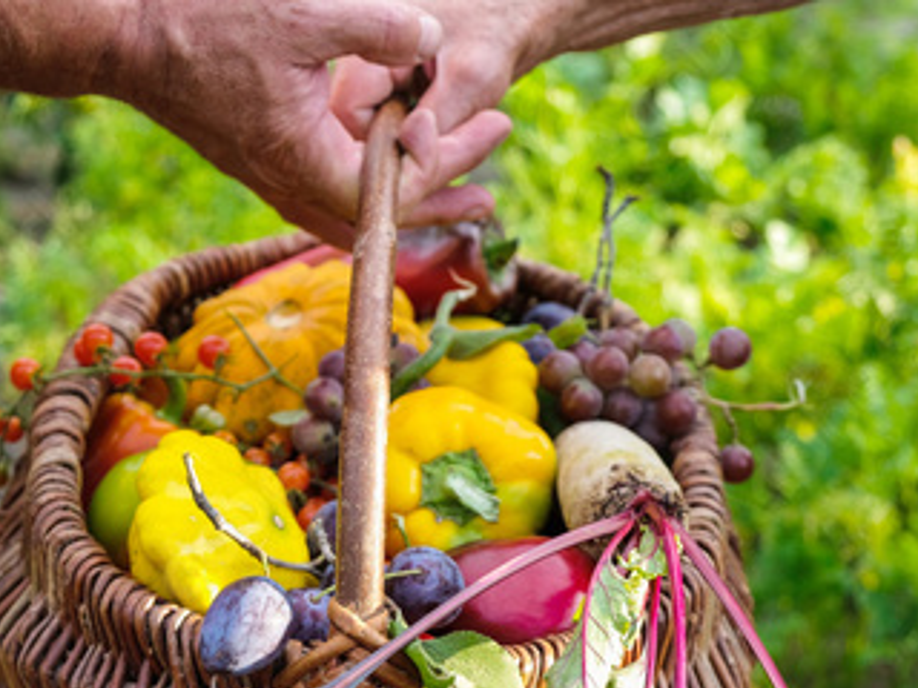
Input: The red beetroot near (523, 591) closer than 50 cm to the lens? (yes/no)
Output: No
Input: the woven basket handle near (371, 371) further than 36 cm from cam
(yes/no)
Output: Yes
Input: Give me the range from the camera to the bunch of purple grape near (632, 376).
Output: 105.6 cm, roughly.
